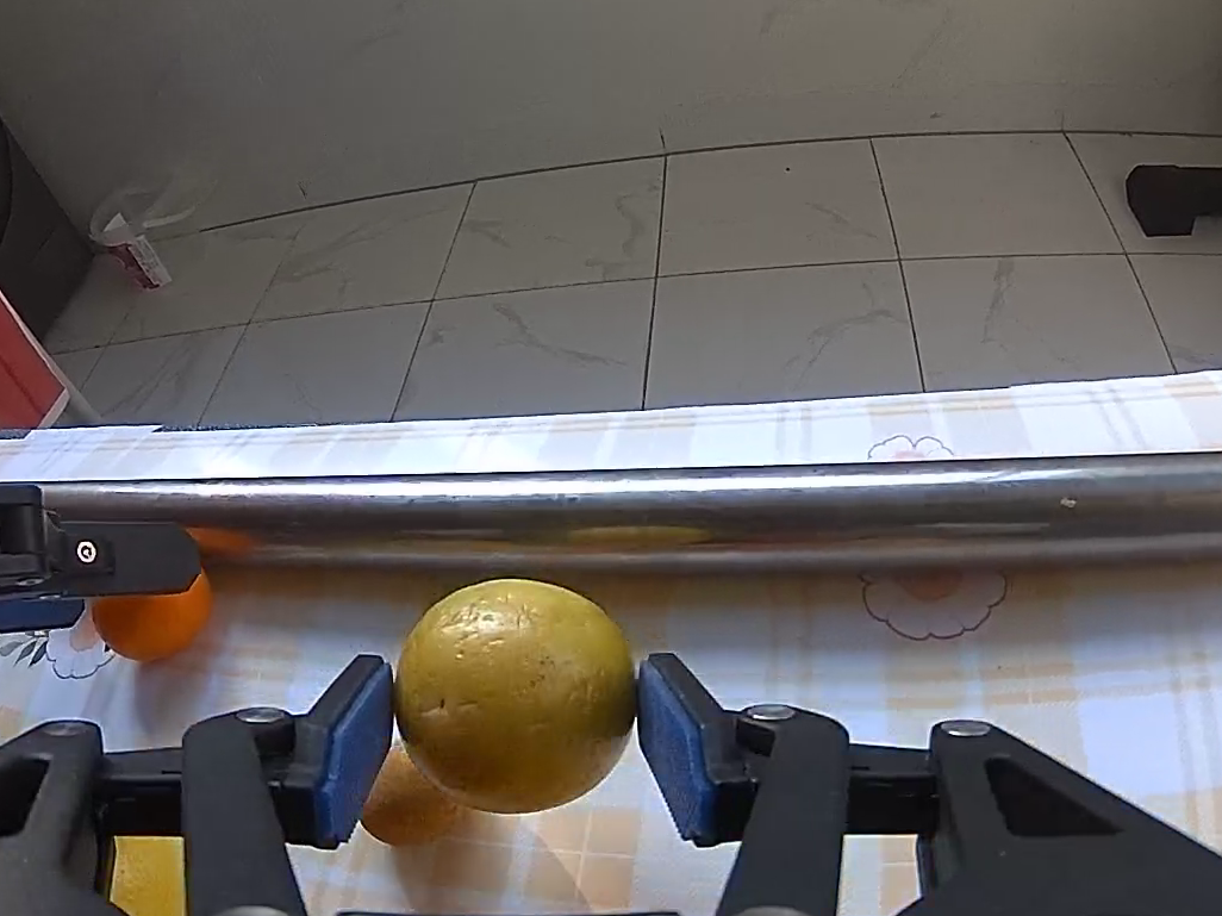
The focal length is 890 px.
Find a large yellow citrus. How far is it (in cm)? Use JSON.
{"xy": [513, 695], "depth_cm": 11.5}
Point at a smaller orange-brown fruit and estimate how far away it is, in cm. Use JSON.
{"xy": [406, 810], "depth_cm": 19.4}
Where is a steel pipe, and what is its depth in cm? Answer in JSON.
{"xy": [755, 503], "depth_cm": 21.0}
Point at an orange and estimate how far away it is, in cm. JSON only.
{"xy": [156, 619], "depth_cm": 24.6}
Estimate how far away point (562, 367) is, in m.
1.01
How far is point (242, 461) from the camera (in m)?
0.32
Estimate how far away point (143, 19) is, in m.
1.17
